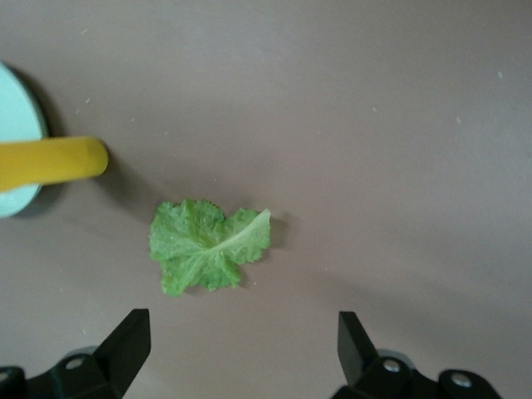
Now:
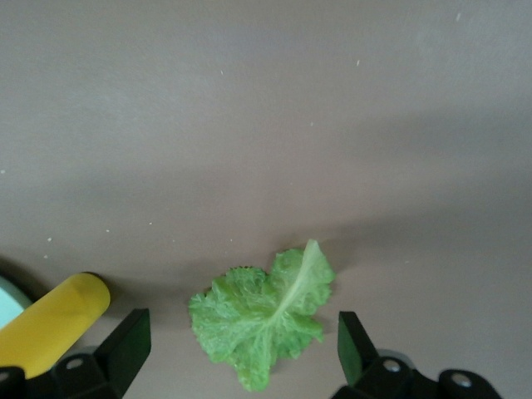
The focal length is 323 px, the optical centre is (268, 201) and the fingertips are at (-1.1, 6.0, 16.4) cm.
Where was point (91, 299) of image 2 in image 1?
[93, 160]
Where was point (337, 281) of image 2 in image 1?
[270, 252]
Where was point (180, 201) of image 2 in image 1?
[196, 130]
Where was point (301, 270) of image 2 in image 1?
[248, 226]
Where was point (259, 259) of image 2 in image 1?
[226, 205]
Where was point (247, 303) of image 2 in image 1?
[199, 230]
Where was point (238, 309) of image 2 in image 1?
[190, 230]
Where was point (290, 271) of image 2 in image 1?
[241, 224]
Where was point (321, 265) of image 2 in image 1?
[264, 232]
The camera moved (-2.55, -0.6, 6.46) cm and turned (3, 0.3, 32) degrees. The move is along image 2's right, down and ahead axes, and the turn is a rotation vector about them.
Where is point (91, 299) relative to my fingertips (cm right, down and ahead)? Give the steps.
In image 1: (93, 160)
Lens distortion: small
Corrected for the turn = (93, 160) rotated by (-3, -0.3, -32) degrees = (100, 276)
Shift in y = 276 - 299 = -23 px
Pixels from centre = 276 - 201 = 75 px
Depth = (focal length * move down - pixels from centre * move ahead) / shift = (323 * (-0.6) - 75 * 6.46) / (-23) = (-193.8 - 484.5) / (-23) = -678.3 / (-23) = 29.5 cm
Right of the camera: about -16.3 cm
Down from the camera: about 9.1 cm
Offset = (right, down, depth) - fingertips = (-16.3, 9.1, 29.5) - (-1.1, 6.0, 16.4) = (-15.2, 3.1, 13.1) cm
Between the fingers? no
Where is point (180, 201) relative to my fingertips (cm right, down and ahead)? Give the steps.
In image 1: (196, 130)
Lens distortion: small
Corrected for the turn = (196, 130) rotated by (-3, -0.3, -32) degrees = (173, 196)
Shift in x = 173 - 180 = -7 px, too small to triangulate
Depth: about 28.1 cm
Right of the camera = (x - centre x) * depth / focal length = (180 - 268) * 28.1 / 323 = -7.7 cm
Down from the camera = (y - centre y) * depth / focal length = (201 - 201) * 28.1 / 323 = 0.0 cm
Offset = (right, down, depth) - fingertips = (-7.7, 0.0, 28.1) - (-1.1, 6.0, 16.4) = (-6.6, -6.0, 11.7) cm
Between the fingers? no
